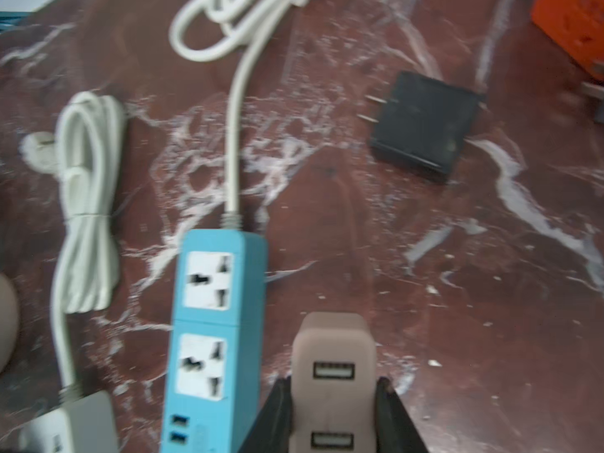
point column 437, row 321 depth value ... 16 centimeters.
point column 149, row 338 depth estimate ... 24 centimeters.
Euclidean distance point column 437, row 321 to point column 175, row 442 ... 18 centimeters.
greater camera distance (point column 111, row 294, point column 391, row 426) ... Point column 111, row 294.
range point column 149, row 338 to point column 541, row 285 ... 28 centimeters.
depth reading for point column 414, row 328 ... 17 centimeters.
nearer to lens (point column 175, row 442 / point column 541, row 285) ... Point column 541, row 285.
